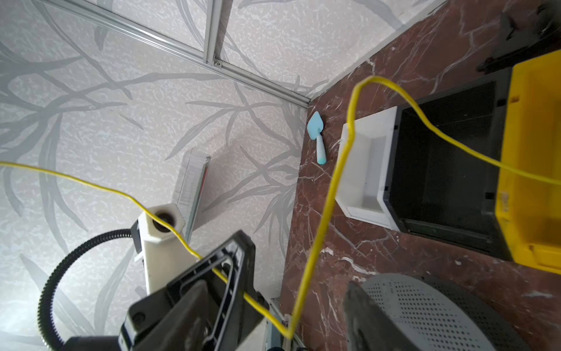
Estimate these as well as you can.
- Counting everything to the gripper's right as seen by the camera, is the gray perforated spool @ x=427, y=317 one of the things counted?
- yes
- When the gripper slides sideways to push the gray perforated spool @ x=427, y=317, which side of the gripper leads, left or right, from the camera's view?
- right
